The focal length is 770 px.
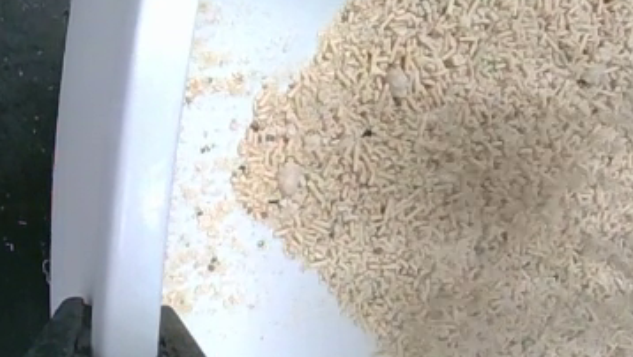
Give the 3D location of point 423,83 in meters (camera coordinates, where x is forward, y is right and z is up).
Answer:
(0.259, 0.032, 0.030)

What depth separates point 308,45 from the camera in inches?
9.50

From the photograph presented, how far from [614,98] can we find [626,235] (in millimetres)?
50

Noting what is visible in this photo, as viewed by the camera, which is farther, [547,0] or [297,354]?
[547,0]

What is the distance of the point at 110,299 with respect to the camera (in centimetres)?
10.5

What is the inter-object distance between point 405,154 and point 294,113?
1.64 inches

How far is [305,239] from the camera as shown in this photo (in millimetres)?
247

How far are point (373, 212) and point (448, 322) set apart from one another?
52 millimetres

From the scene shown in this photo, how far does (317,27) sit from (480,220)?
0.089 meters

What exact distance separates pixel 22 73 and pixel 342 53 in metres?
0.140

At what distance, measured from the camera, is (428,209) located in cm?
26.7

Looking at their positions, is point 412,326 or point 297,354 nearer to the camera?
point 297,354

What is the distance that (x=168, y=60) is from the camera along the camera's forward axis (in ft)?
0.352

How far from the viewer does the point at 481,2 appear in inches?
10.52

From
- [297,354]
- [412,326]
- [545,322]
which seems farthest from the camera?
[545,322]

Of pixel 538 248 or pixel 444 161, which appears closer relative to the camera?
pixel 444 161

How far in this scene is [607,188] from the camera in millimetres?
301

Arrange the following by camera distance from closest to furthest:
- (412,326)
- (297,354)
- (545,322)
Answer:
(297,354) → (412,326) → (545,322)

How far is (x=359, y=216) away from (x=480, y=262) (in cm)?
5.1

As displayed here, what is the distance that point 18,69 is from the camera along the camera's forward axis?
11.93 inches

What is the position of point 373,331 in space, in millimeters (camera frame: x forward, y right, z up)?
(264, 18, -51)

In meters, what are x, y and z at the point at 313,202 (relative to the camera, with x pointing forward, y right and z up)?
(0.247, -0.002, -0.008)

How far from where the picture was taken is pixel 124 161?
106mm
